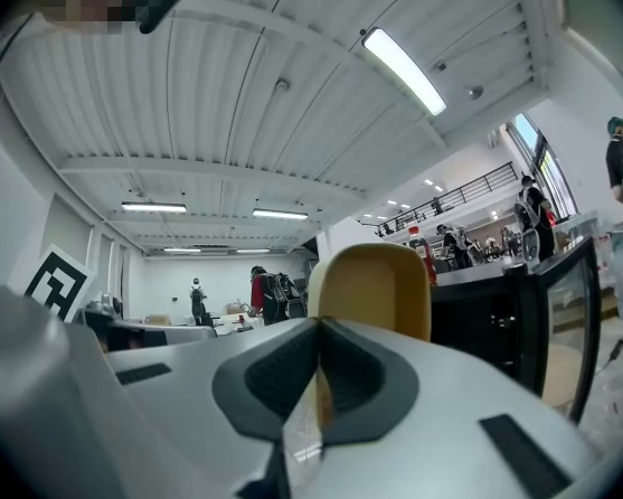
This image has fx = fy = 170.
Q1. How far is pixel x=308, y=114 from where the picture was taken?
A1. It's roughly 1.50 metres from the lens.

Q2. How far is pixel x=223, y=201 from where the picture was taken?
A2. It's roughly 2.98 metres from the lens.

Q3. How far is pixel x=209, y=282 from where the picture was taken?
A3. It's roughly 5.27 metres from the lens.

Q4. How far is pixel x=313, y=198 from where the picture was taken?
A4. It's roughly 3.44 metres from the lens.

